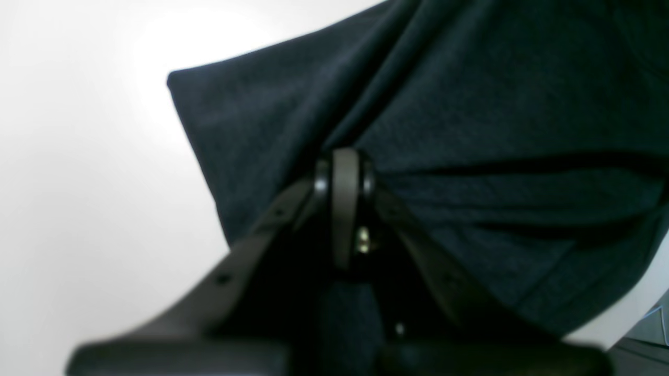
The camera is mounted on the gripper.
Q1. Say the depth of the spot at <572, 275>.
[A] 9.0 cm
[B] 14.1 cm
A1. B

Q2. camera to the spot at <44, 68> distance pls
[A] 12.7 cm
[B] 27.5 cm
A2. A

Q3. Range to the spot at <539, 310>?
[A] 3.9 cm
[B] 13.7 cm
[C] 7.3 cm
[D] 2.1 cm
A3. B

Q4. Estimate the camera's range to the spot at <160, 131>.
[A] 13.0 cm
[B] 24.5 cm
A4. A

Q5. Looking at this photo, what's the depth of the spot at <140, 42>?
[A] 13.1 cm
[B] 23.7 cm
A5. A

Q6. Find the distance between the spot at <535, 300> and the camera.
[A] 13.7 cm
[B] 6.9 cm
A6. A

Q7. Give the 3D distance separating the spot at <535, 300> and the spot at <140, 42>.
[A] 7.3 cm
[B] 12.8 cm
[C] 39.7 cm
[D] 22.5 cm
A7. D

